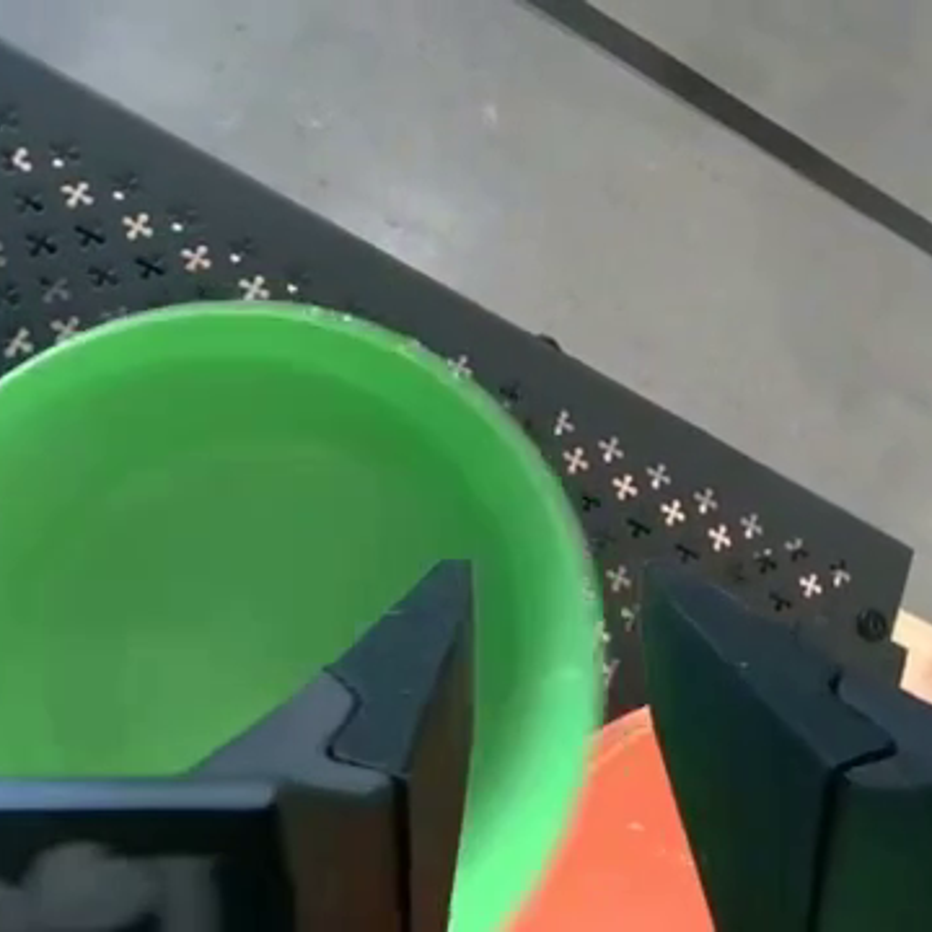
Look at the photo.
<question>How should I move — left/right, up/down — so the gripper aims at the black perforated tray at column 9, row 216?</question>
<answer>I'd say 12.8 cm left and 4.0 cm up.</answer>
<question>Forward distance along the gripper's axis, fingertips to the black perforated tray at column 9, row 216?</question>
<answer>Around 11.3 cm to go.</answer>
